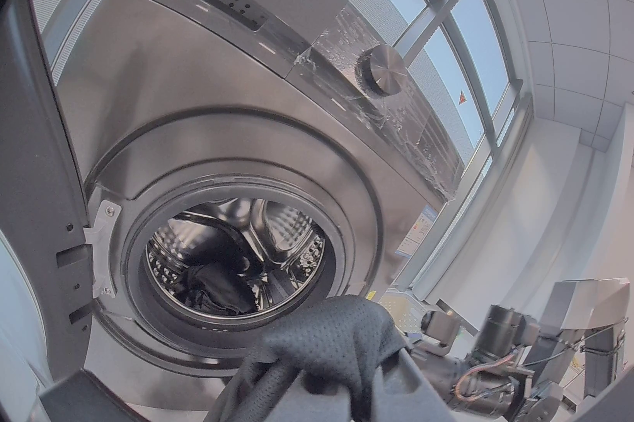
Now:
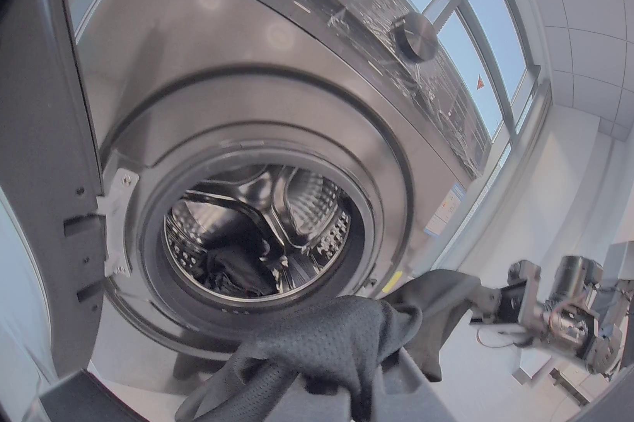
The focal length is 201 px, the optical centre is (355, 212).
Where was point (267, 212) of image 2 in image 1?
[246, 229]
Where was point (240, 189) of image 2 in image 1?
[220, 207]
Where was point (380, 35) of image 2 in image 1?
[347, 71]
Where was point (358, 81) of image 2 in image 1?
[325, 118]
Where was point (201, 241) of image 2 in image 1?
[182, 256]
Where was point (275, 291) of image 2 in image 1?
[254, 308]
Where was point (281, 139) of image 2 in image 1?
[251, 174]
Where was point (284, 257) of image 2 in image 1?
[264, 273]
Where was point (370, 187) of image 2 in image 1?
[340, 216]
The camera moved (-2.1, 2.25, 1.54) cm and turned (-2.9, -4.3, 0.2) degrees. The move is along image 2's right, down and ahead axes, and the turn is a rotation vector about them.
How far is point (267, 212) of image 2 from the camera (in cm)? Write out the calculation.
In image 1: (246, 229)
Lens distortion: too large to triangulate
Depth ≈ 50.2 cm
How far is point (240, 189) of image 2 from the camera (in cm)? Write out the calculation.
In image 1: (220, 207)
Lens distortion: too large to triangulate
Depth ≈ 44.3 cm
